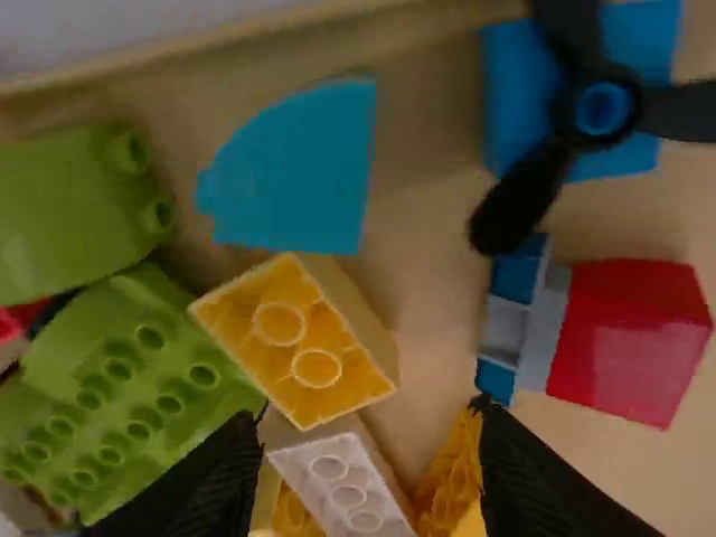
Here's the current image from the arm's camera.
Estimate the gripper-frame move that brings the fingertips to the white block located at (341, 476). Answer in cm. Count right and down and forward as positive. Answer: -0.9, 5.6, 3.4
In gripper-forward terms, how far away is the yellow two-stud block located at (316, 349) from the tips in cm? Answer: 2.2
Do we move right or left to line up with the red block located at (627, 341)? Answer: right
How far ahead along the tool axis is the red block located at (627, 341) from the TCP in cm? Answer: 1.6
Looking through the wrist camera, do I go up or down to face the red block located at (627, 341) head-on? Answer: up
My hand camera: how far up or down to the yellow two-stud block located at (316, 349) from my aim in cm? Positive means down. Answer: -0.6
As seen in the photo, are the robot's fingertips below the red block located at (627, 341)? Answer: yes
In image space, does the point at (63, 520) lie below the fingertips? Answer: yes
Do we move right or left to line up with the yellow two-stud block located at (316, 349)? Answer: left
